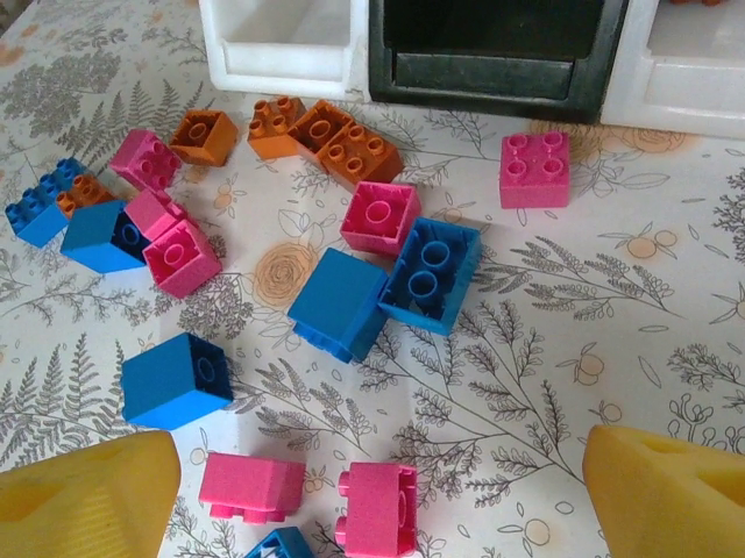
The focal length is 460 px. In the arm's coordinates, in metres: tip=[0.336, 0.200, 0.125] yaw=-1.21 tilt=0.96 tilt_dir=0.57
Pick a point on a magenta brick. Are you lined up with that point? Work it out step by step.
Magenta brick: at (257, 488)
Where the gripper would land if lowered straight down: (458, 485)
Error right in the image ≈ -0.075 m
Error up in the image ≈ 0.000 m
Image right, in the arm's axes = (cos(yaw), sin(yaw)) = (cos(-1.21), sin(-1.21)) = (0.353, -0.936)
Image up, in the arm's axes = (-sin(yaw), cos(yaw)) = (0.936, 0.353)
Move = error right · image right + error up · image up = -0.075 · (0.353, -0.936) + 0.000 · (0.936, 0.353) = (-0.026, 0.070) m
Target = tip + move = (0.336, 0.200) + (-0.026, 0.070) = (0.310, 0.270) m
Length of the move = √((-0.026)² + 0.070²) = 0.075 m
Lined up (within 0.02 m)? 0.075 ≥ 0.02, so no
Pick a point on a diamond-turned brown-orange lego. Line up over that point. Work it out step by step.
Diamond-turned brown-orange lego: at (205, 136)
Where the gripper would land if lowered straight down: (458, 485)
Error right in the image ≈ -0.140 m
Error up in the image ≈ 0.212 m
Image right, in the arm's axes = (cos(yaw), sin(yaw)) = (cos(-1.21), sin(-1.21)) = (0.353, -0.936)
Image up, in the arm's axes = (-sin(yaw), cos(yaw)) = (0.936, 0.353)
Move = error right · image right + error up · image up = -0.140 · (0.353, -0.936) + 0.212 · (0.936, 0.353) = (0.149, 0.206) m
Target = tip + move = (0.336, 0.200) + (0.149, 0.206) = (0.485, 0.406) m
Length of the move = √(0.149² + 0.206²) = 0.254 m
Already lined up (within 0.02 m)? 0.254 ≥ 0.02, so no
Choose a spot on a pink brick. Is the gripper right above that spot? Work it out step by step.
Pink brick: at (533, 173)
Where the gripper would land if lowered straight down: (458, 485)
Error right in the image ≈ 0.052 m
Error up in the image ≈ 0.132 m
Image right, in the arm's axes = (cos(yaw), sin(yaw)) = (cos(-1.21), sin(-1.21)) = (0.353, -0.936)
Image up, in the arm's axes = (-sin(yaw), cos(yaw)) = (0.936, 0.353)
Move = error right · image right + error up · image up = 0.052 · (0.353, -0.936) + 0.132 · (0.936, 0.353) = (0.142, -0.002) m
Target = tip + move = (0.336, 0.200) + (0.142, -0.002) = (0.478, 0.198) m
Length of the move = √(0.142² + (-0.002)²) = 0.142 m
Lined up (within 0.02 m)? 0.142 ≥ 0.02, so no
